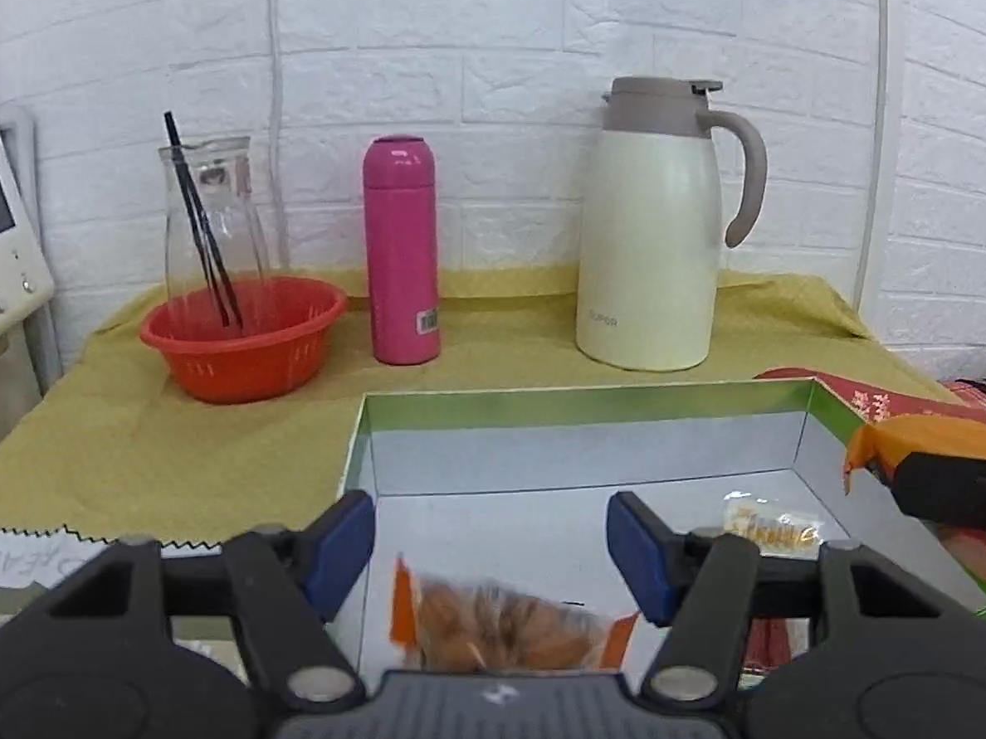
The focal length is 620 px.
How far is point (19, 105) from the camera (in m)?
0.473
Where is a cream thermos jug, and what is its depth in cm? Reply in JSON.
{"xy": [650, 245], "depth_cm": 51.4}
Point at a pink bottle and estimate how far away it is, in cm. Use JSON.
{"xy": [396, 167], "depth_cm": 49.4}
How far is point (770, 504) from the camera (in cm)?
35.3
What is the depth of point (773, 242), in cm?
65.2
